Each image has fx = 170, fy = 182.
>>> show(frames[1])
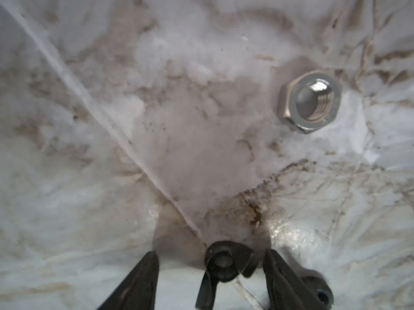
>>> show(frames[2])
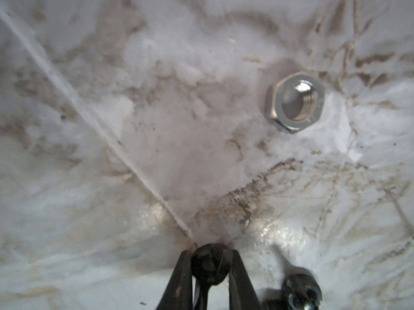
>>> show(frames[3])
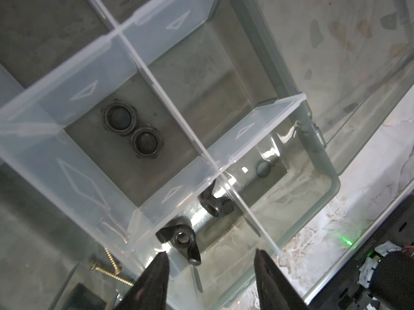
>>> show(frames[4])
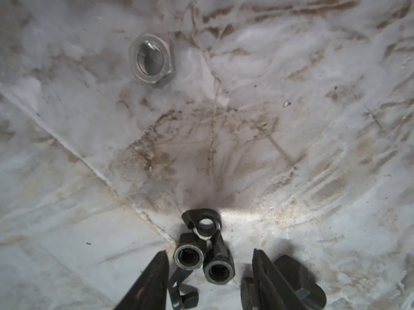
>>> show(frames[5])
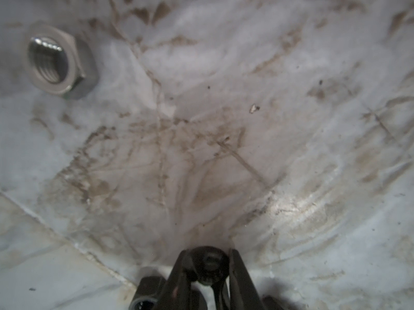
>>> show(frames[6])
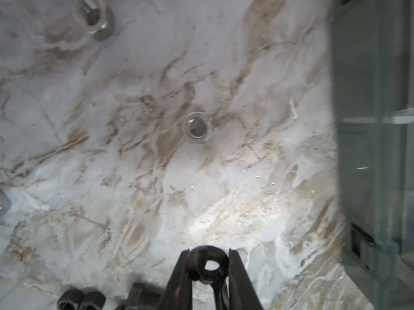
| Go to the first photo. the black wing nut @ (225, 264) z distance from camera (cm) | 9 |
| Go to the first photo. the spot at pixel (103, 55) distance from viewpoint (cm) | 8 |
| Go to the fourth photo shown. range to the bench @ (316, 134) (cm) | 10 |
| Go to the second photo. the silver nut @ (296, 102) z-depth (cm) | 8 |
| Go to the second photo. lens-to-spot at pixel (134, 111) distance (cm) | 8 |
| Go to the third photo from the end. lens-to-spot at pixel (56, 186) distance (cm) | 12 |
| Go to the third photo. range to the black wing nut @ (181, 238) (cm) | 14 |
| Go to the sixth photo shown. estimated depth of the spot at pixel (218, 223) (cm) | 17 |
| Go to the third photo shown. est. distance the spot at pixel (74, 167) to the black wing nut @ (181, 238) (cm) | 9 |
